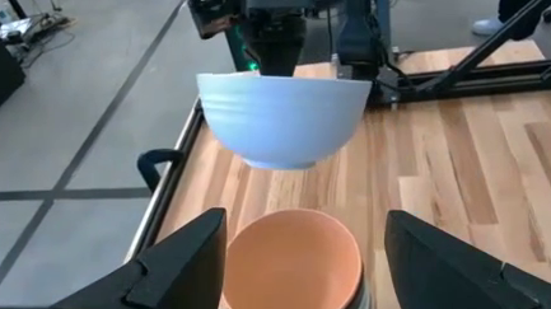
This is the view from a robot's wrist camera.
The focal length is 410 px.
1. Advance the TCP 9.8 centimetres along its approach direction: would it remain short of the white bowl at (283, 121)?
Yes
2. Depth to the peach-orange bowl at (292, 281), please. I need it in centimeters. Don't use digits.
Forty-four centimetres
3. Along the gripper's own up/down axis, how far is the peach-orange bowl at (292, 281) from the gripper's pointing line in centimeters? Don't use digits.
Down by twenty-two centimetres
